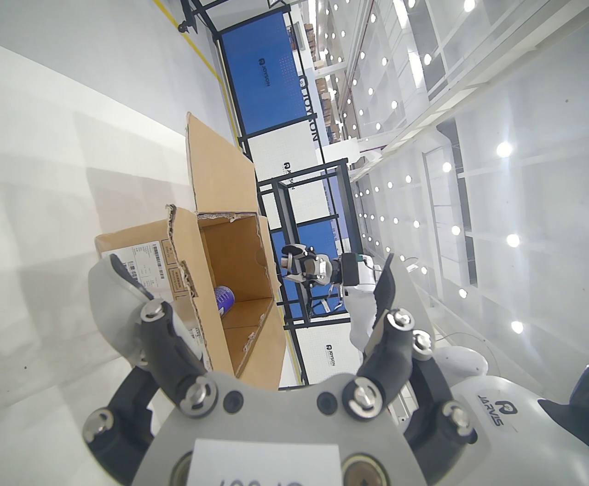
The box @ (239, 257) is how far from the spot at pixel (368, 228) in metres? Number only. 6.71
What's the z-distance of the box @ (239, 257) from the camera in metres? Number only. 0.58
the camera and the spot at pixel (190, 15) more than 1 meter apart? yes
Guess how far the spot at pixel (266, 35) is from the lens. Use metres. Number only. 2.90
